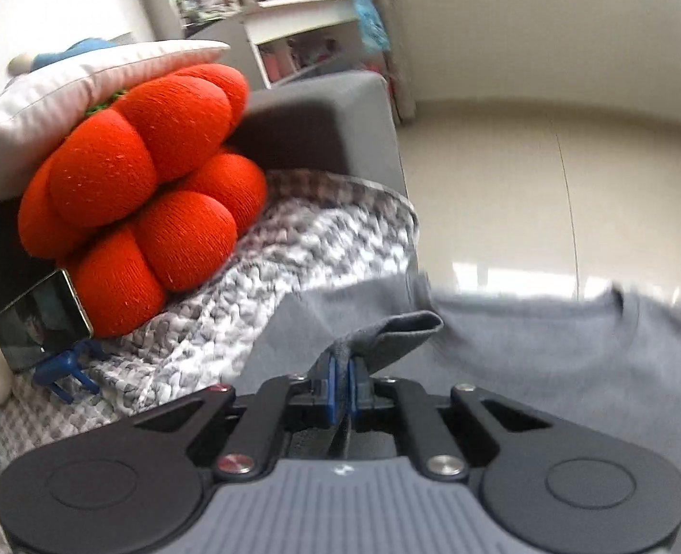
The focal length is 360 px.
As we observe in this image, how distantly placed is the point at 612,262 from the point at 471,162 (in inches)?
28.20

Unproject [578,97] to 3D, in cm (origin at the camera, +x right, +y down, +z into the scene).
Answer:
(117.7, -88.5, 130.7)

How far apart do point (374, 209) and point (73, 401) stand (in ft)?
1.527

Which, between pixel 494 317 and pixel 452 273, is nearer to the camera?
pixel 494 317

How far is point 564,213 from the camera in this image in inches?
36.65

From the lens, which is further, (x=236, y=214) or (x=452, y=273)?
(x=452, y=273)

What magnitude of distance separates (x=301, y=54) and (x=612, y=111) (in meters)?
1.549

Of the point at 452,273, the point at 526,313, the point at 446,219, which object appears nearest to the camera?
the point at 526,313

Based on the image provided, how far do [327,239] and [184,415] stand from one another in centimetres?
35.9

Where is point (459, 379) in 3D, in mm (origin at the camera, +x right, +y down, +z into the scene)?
(75, 65, 211)

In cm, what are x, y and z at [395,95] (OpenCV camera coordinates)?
(28.2, -93.9, 166.3)

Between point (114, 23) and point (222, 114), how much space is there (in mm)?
889

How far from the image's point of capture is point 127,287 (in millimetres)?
338

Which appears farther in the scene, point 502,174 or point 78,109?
point 502,174

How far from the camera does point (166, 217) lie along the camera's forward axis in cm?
36.5

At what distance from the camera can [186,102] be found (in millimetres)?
324

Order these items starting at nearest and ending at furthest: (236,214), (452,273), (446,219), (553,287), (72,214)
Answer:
(72,214) → (236,214) → (553,287) → (452,273) → (446,219)

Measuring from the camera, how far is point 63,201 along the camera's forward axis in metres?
0.282

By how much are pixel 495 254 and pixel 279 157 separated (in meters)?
0.663

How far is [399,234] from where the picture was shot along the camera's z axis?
1.560 ft

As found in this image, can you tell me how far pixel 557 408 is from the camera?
177mm

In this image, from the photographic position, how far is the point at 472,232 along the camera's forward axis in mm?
998

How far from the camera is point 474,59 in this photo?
1.448m
